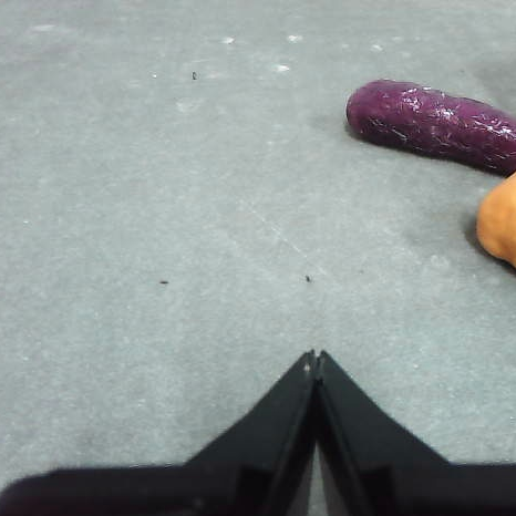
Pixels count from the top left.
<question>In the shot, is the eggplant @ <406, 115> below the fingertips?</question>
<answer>No</answer>
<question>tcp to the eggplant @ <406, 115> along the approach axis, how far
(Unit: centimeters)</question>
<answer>About 22.7 centimeters</answer>
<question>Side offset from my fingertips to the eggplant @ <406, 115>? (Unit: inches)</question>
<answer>Right by 2.4 inches</answer>
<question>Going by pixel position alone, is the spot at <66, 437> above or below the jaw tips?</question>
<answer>Below</answer>
